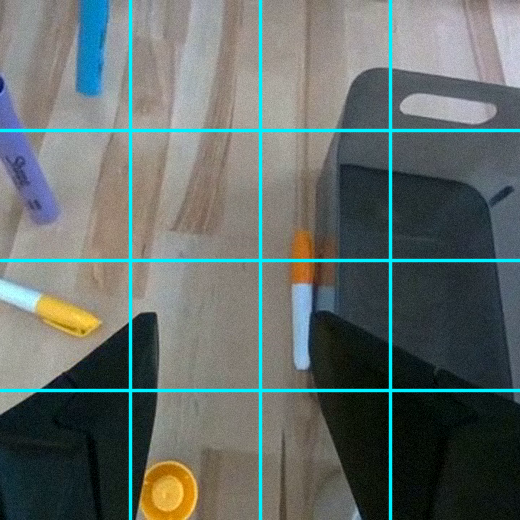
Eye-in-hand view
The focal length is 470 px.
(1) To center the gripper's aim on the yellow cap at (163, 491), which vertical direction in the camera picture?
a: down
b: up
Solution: a: down
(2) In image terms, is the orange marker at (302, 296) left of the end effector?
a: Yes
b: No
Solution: b: No
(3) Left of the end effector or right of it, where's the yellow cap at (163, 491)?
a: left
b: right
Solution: a: left
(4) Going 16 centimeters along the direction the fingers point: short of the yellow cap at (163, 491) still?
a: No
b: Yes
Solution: a: No
